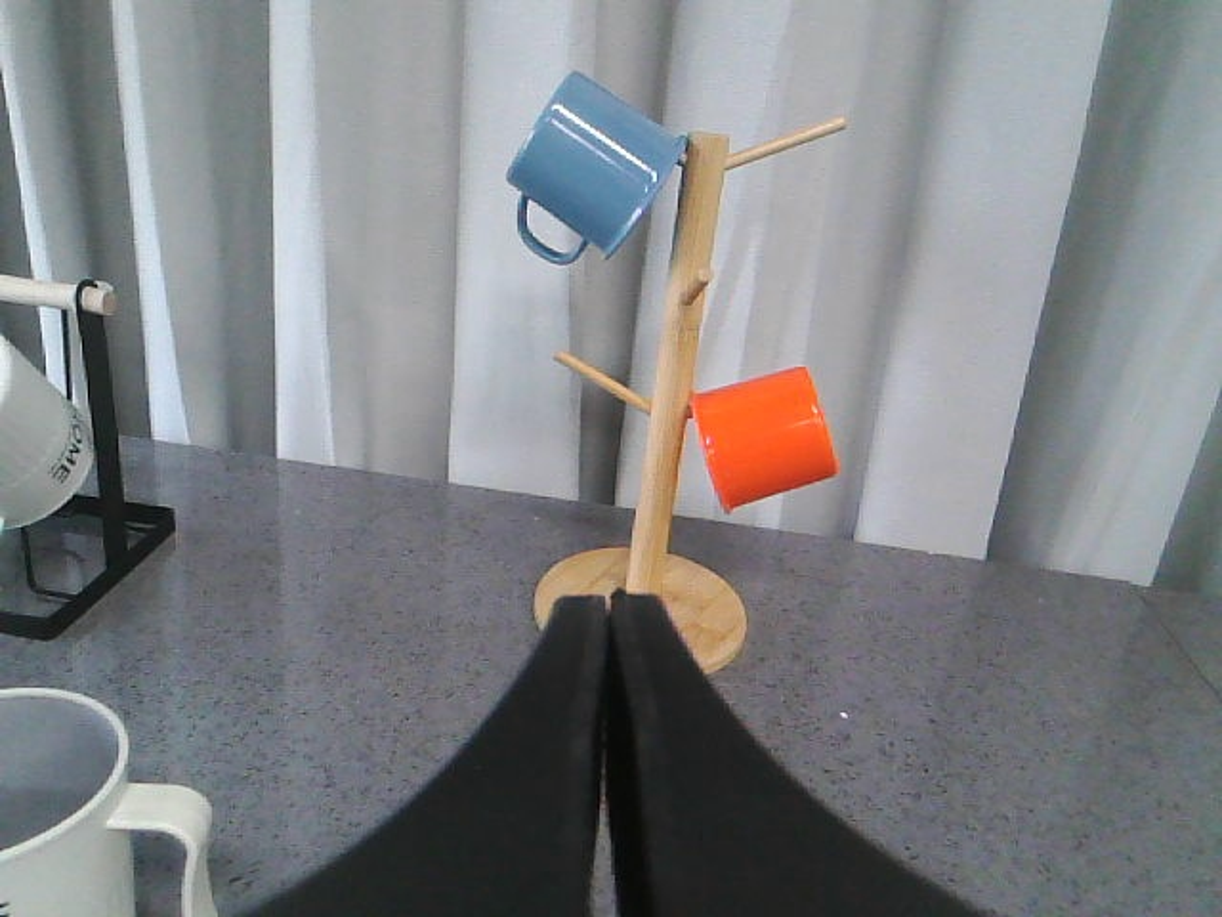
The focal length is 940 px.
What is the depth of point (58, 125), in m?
0.66
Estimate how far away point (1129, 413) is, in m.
0.64
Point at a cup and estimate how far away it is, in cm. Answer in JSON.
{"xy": [596, 161], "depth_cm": 46.1}
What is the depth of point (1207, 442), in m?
0.67
